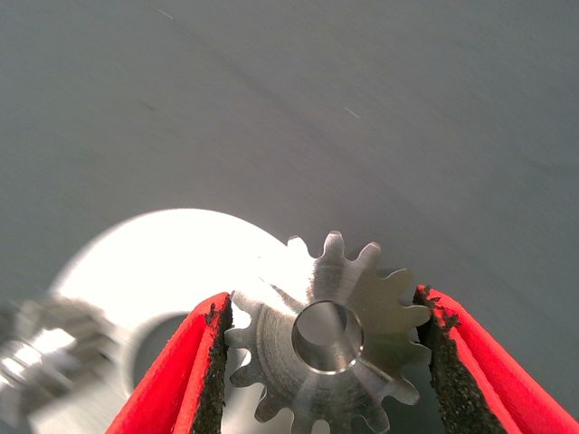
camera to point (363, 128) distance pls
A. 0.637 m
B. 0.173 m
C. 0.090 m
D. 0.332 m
B
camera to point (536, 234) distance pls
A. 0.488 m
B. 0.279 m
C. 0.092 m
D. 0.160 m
D
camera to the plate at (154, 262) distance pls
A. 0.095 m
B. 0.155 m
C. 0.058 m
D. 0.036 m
B
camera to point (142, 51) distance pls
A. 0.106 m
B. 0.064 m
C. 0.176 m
C
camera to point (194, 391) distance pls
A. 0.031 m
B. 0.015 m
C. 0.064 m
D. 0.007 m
C
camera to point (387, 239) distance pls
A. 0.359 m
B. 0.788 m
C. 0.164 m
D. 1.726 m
C
